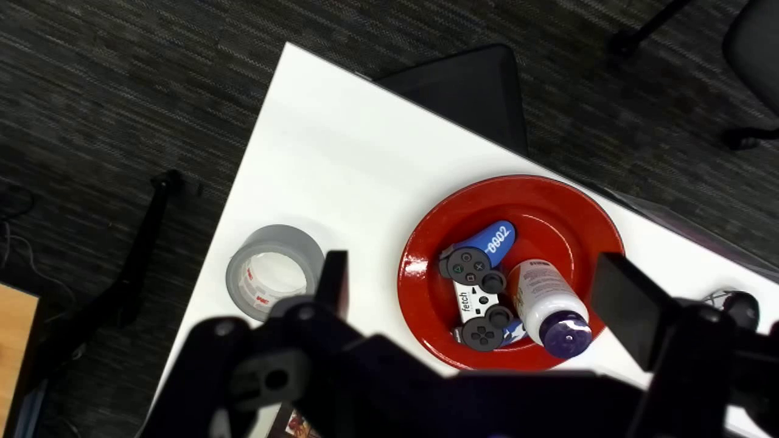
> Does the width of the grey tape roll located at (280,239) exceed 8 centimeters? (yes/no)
yes
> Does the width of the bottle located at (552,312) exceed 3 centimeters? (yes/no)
yes
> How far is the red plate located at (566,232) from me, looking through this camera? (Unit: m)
0.519 meters
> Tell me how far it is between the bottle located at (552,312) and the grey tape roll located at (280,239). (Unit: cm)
29.5 centimeters
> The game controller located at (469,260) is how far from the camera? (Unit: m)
0.483 meters
